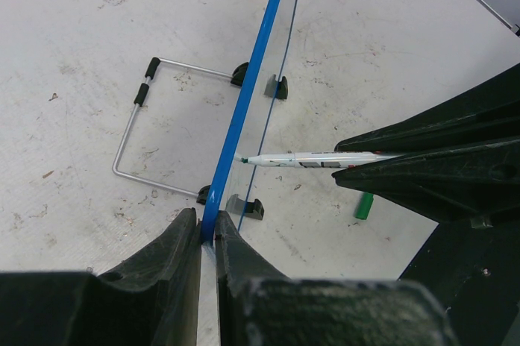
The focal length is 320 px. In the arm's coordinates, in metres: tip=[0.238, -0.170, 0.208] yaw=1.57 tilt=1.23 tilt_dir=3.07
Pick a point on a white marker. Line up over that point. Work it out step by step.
White marker: at (299, 160)
Going straight down, the gripper lands at: (206, 216)
Gap right in the image ≈ 0.060 m
Gap up in the image ≈ 0.045 m
Image right, in the arm's axes = (cos(yaw), sin(yaw)) = (cos(1.57), sin(1.57)) = (0.001, 1.000)
Image up, in the arm's axes = (-sin(yaw), cos(yaw)) = (-1.000, 0.001)
Move = gap right × image right + gap up × image up = 0.060 × (0.001, 1.000) + 0.045 × (-1.000, 0.001) = (-0.045, 0.060) m
Goal = tip + move = (0.238, -0.170) + (-0.045, 0.060) = (0.193, -0.110) m
Distance to move = √((-0.045)² + 0.060²) = 0.075 m
Lined up before the move (within 0.02 m)? 0.075 ≥ 0.02, so no
